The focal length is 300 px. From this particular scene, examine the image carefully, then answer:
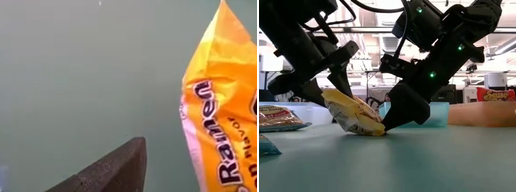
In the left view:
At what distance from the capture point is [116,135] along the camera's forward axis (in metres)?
0.166

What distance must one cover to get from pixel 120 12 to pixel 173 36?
1.47 inches

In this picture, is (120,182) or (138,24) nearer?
(120,182)

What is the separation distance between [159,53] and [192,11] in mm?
42

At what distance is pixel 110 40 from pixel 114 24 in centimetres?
1.1

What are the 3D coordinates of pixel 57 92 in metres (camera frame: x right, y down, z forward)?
(-0.037, -0.002, 0.171)

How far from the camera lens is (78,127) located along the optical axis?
166mm

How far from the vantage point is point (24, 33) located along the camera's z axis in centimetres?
18.0

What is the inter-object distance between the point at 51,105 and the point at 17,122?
0.018 metres

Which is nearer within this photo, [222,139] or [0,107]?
[222,139]

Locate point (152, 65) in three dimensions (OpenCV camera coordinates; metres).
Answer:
(0.015, -0.019, 0.182)

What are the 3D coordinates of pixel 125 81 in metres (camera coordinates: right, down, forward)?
(-0.001, -0.009, 0.177)

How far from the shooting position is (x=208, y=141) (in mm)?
102

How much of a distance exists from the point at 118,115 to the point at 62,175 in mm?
42

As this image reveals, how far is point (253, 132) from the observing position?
0.328 feet

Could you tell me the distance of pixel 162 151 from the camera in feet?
0.543

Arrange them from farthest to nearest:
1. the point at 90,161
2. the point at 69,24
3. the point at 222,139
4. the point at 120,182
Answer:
the point at 69,24 > the point at 90,161 > the point at 222,139 > the point at 120,182

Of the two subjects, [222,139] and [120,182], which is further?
[222,139]

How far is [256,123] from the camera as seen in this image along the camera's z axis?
10.1 cm

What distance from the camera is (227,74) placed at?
106mm

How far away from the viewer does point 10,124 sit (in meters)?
0.163

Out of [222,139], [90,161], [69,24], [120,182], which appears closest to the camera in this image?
[120,182]

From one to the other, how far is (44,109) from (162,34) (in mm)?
85
